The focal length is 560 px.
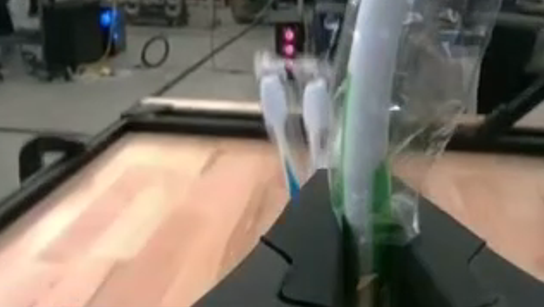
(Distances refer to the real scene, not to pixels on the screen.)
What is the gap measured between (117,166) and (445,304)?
64.8 centimetres

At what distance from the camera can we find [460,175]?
0.669 meters

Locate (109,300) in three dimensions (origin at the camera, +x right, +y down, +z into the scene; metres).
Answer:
(-0.125, 0.113, 0.452)

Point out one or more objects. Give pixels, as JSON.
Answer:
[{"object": "green-and-white toothbrush", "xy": [384, 0]}]

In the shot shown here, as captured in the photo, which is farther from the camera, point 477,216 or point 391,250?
point 477,216

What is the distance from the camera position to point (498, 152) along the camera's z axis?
2.411ft

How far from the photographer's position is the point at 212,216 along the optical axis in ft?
1.884

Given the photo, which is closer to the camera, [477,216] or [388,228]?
[388,228]

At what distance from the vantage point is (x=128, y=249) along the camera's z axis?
51.7 cm

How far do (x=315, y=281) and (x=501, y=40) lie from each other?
1.076 m

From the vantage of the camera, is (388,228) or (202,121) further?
(202,121)

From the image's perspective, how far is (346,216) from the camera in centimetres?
8.6

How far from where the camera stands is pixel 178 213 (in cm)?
57.7

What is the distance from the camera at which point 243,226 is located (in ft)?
1.826

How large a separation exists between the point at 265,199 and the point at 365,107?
1.735 ft

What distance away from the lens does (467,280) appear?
0.066 metres

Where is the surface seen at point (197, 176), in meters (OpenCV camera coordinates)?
(-0.086, 0.025, 0.658)

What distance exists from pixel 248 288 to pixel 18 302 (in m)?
0.439
